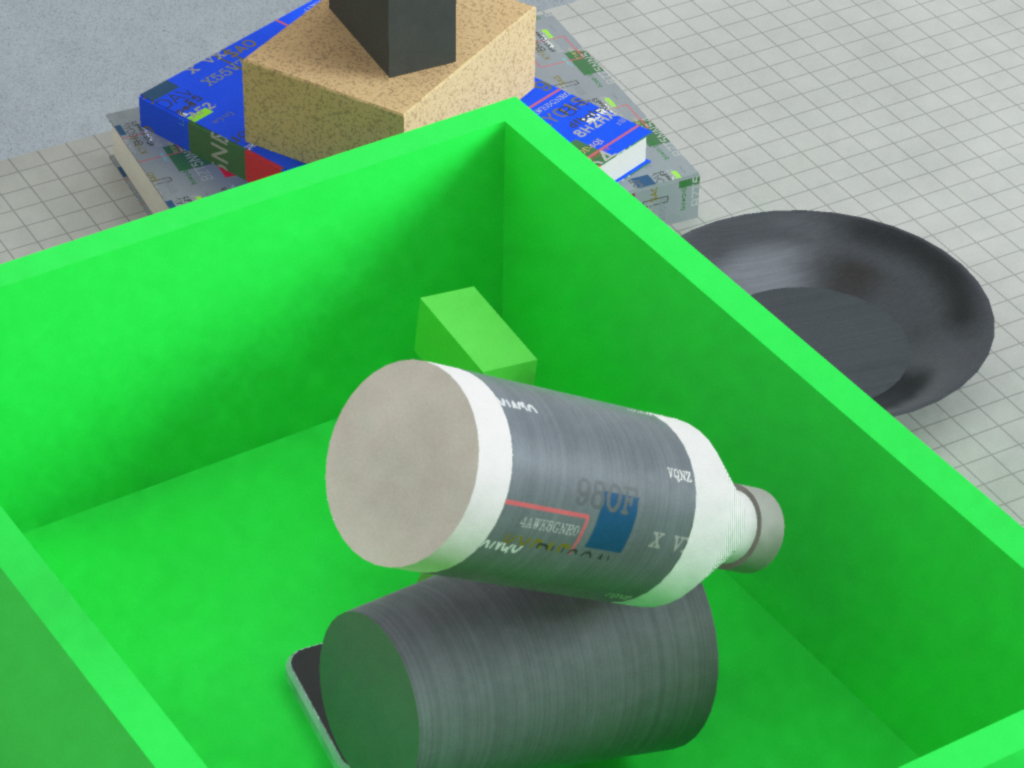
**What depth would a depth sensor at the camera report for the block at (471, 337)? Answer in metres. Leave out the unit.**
1.19

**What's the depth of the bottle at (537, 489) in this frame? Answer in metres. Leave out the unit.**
0.97

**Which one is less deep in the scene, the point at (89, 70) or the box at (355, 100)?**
box at (355, 100)

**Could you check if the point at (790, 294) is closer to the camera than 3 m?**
yes

